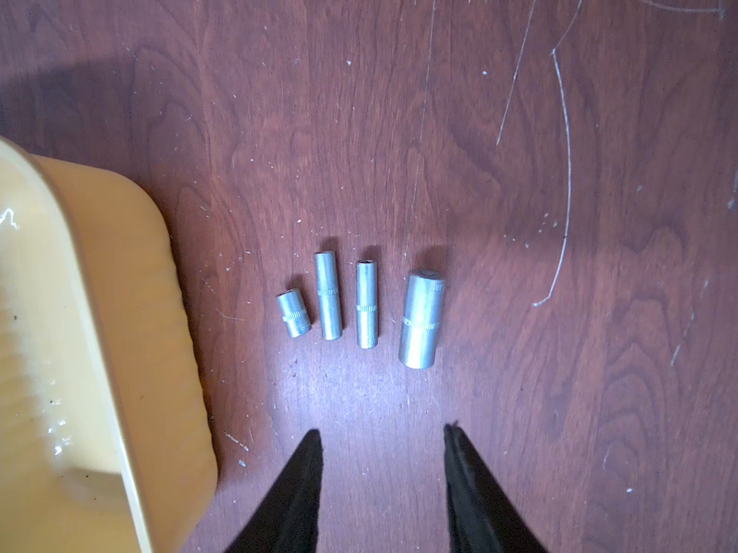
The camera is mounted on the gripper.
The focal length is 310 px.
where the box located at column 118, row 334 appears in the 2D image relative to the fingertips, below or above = above
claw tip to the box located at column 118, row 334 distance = 0.141 m
